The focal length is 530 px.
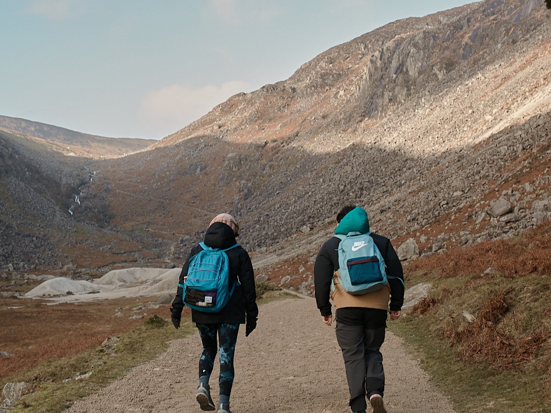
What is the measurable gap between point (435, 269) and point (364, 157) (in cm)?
5842

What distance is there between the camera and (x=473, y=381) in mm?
10187

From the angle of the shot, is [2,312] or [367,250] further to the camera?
[2,312]

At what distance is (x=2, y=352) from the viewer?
87.6 feet

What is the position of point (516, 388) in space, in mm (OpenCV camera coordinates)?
(3879, 2958, 9154)

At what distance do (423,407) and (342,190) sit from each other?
6591 centimetres

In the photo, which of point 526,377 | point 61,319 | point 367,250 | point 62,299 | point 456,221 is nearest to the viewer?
point 367,250

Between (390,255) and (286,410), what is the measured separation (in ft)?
10.1

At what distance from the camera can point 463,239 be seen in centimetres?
3075

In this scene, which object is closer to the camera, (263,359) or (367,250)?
(367,250)

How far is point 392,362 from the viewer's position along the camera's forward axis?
1256 cm

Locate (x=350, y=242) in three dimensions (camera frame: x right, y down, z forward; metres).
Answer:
(1.08, 0.53, 7.88)

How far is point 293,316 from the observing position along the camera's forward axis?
74.6 ft

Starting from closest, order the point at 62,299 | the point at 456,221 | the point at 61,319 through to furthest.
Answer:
the point at 456,221 < the point at 61,319 < the point at 62,299

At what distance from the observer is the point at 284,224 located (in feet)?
260

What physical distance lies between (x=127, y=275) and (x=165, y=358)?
6154 cm

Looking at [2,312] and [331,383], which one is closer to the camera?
[331,383]

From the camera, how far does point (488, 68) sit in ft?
252

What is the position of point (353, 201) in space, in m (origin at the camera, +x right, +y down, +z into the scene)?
(9.46, -0.68, 67.08)

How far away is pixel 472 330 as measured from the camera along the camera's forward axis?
1249 cm

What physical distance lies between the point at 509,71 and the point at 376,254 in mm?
69913

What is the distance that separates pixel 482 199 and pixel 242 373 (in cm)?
2702

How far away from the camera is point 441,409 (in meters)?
8.54
